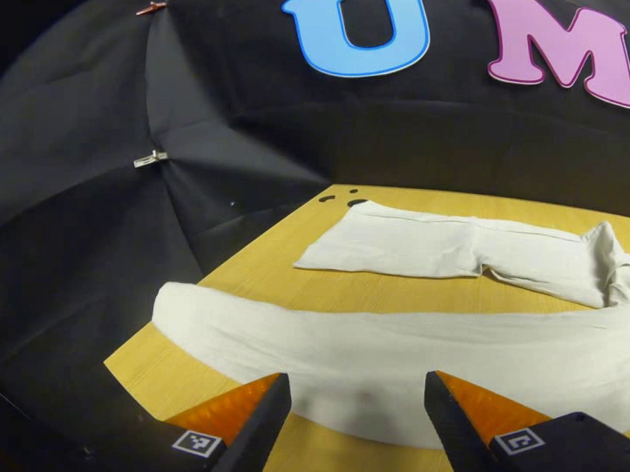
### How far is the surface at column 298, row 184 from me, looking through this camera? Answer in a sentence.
The camera sees the surface at column 298, row 184 at a depth of 32.7 inches.

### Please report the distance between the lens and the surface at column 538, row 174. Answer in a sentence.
Measured from the camera, the surface at column 538, row 174 is 18.1 inches away.

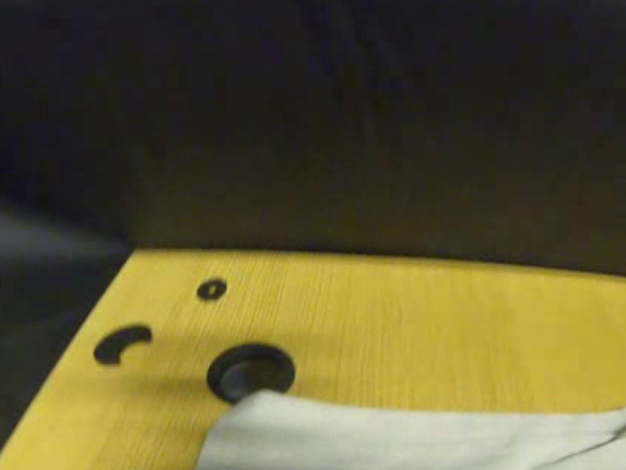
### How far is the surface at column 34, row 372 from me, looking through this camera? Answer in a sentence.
The camera sees the surface at column 34, row 372 at a depth of 15.2 inches.

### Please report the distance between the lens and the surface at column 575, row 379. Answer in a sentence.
Measured from the camera, the surface at column 575, row 379 is 10.3 inches away.

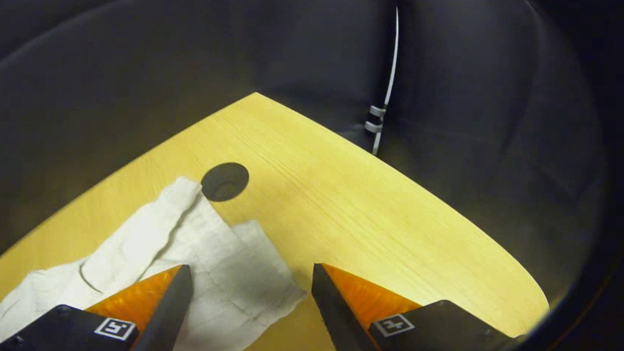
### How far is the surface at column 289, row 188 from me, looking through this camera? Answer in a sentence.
The camera sees the surface at column 289, row 188 at a depth of 8.6 inches.

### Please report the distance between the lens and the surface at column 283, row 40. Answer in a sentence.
Measured from the camera, the surface at column 283, row 40 is 11.7 inches away.

